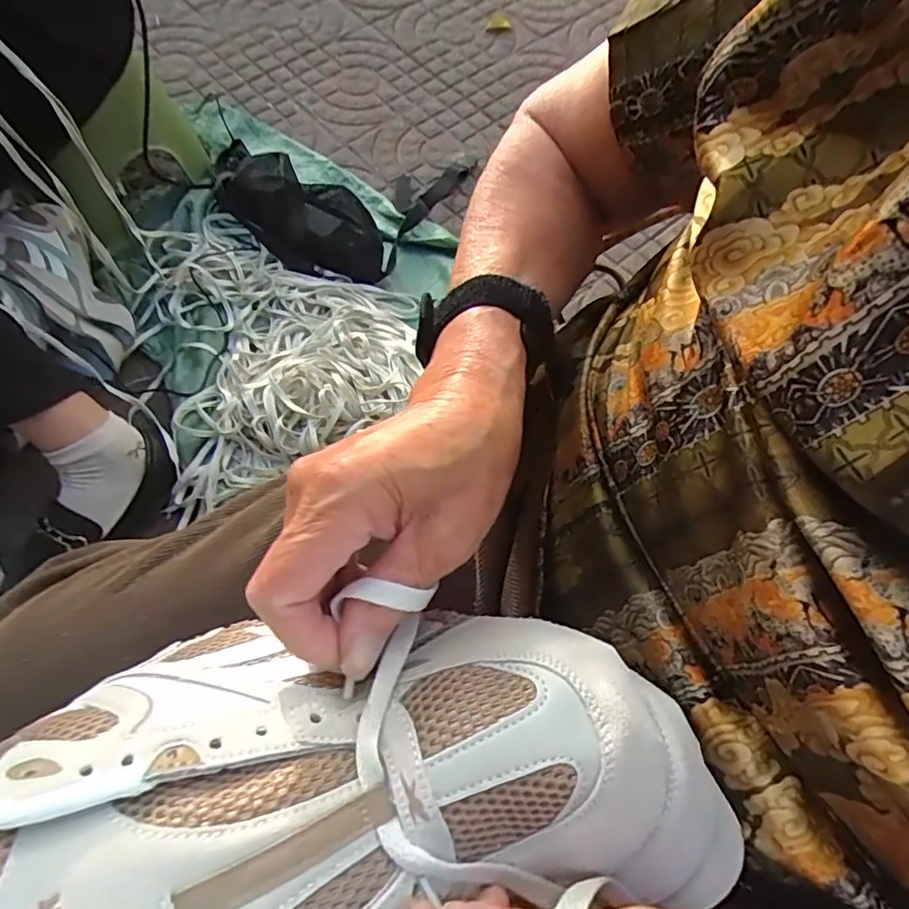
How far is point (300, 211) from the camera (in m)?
0.83
